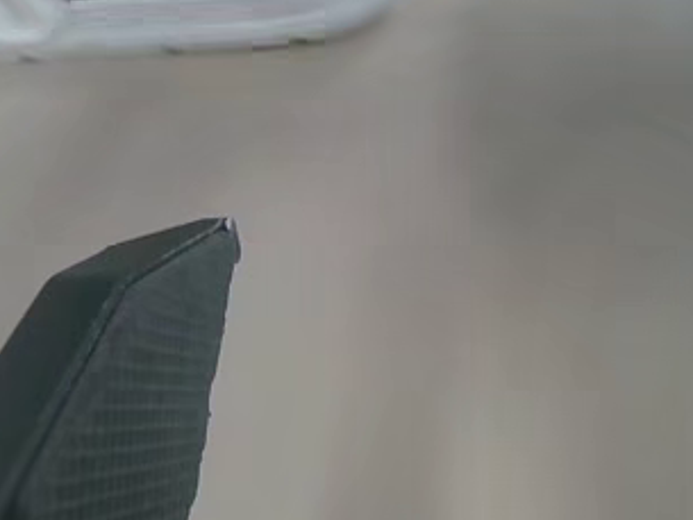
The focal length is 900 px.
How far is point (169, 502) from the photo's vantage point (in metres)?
0.084

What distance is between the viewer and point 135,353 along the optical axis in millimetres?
76

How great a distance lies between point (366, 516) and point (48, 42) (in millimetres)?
221

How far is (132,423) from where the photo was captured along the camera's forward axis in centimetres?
7.5

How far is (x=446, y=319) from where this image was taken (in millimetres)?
221

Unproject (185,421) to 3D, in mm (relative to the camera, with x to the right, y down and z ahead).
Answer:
(-15, 15, 88)

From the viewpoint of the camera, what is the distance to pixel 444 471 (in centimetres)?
19.1

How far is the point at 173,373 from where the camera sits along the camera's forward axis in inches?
3.36

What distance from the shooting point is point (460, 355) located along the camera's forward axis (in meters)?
0.213

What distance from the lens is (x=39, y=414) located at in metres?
0.065

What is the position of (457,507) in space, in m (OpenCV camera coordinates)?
(0.023, 0.051, 0.185)

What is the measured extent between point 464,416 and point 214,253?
116mm

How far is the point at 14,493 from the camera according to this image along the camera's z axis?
0.060m

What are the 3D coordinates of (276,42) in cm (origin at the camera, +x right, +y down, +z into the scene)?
(-2.6, -8.1, 33.4)
